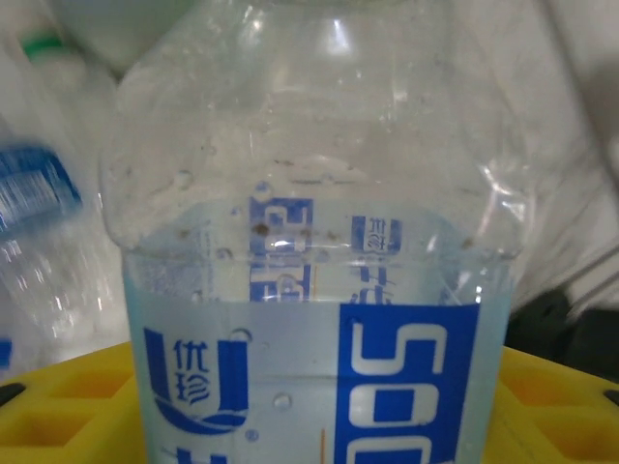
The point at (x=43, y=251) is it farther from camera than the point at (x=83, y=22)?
yes
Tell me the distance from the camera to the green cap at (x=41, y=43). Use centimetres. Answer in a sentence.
The green cap at (x=41, y=43) appears at a camera distance of 25.8 cm.
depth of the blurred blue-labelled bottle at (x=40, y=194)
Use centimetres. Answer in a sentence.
The z-distance from the camera to the blurred blue-labelled bottle at (x=40, y=194) is 23.5 cm.
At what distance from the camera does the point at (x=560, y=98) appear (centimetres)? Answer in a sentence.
The distance between the lens and the point at (x=560, y=98) is 49.6 cm.
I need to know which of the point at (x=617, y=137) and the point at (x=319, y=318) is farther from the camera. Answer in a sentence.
Checking the point at (x=617, y=137) against the point at (x=319, y=318), the farther from the camera turns out to be the point at (x=617, y=137).
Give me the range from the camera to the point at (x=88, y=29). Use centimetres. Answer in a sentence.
The depth of the point at (x=88, y=29) is 23.4 cm.
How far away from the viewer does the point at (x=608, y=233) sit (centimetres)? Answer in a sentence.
The image puts the point at (x=608, y=233) at a depth of 49.5 cm.
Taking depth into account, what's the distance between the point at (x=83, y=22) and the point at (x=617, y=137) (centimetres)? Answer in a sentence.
The real-world distance between the point at (x=83, y=22) and the point at (x=617, y=137) is approximately 64.6 cm.
